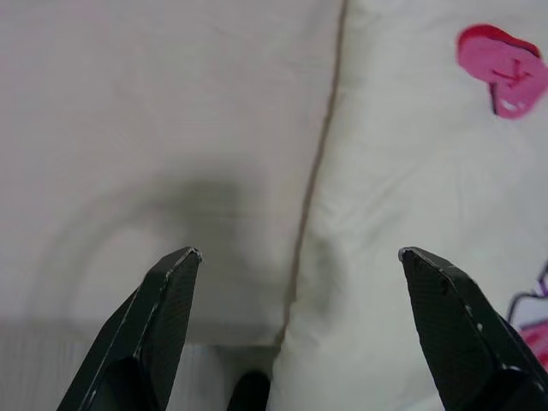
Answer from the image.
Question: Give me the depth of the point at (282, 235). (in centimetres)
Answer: 23.7cm

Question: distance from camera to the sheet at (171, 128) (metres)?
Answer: 0.240m

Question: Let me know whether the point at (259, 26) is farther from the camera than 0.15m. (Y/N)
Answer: Y

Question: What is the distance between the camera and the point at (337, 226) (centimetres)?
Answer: 24.2cm

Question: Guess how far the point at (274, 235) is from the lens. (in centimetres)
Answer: 23.7cm

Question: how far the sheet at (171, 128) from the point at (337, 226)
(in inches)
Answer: 5.2in

